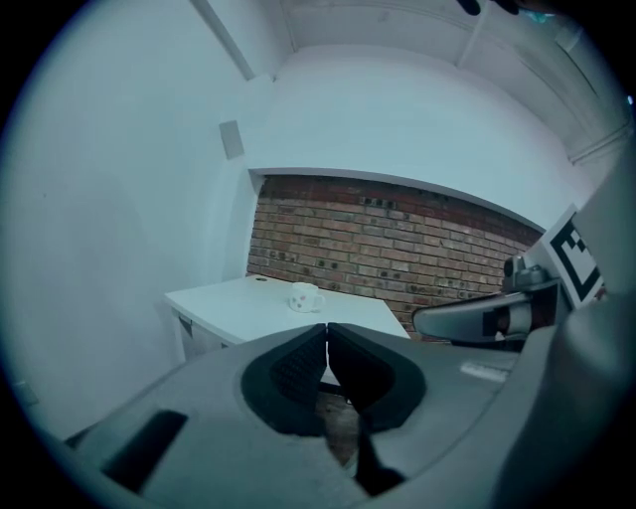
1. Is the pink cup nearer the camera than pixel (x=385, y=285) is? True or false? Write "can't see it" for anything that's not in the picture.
can't see it
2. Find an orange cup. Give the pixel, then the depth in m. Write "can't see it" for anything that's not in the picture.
can't see it
3. What distance separates pixel (x=201, y=222) from the camera?
Around 0.675 m
